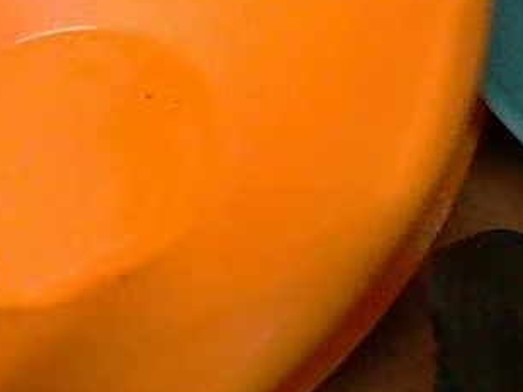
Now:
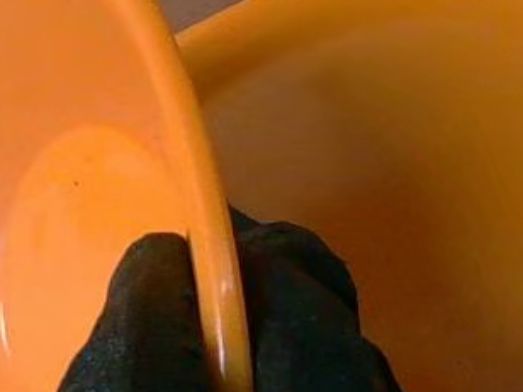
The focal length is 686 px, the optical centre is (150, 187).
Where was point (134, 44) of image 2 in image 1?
moved
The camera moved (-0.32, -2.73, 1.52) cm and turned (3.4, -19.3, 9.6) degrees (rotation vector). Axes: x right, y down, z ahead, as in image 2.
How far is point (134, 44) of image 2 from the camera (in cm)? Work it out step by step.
Same point in image 1: it moved, so can't triangulate
Depth: about 7.7 cm
